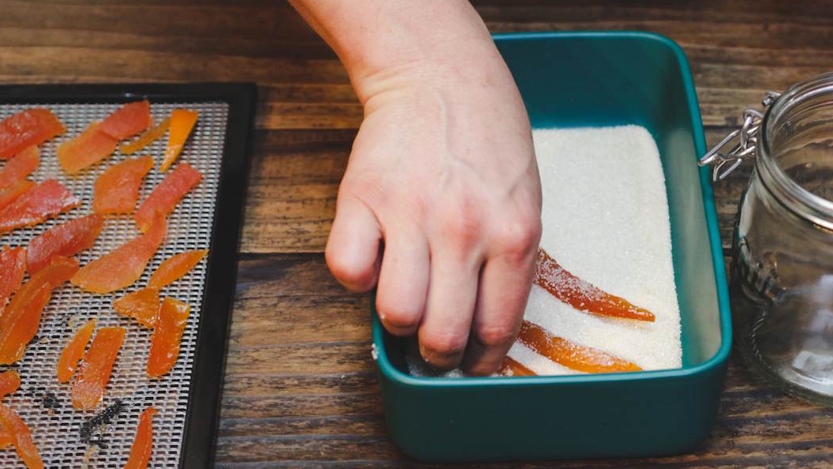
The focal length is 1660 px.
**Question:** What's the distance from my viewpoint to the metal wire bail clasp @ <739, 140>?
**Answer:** 28.1 in

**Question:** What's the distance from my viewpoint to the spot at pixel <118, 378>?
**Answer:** 27.4 in

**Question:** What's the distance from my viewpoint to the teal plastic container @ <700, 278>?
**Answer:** 27.0 in

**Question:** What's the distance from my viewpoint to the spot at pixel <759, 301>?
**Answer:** 27.9 in

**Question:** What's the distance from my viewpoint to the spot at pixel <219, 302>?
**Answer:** 28.4 in

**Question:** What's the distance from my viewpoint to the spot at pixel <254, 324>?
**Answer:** 28.7 in

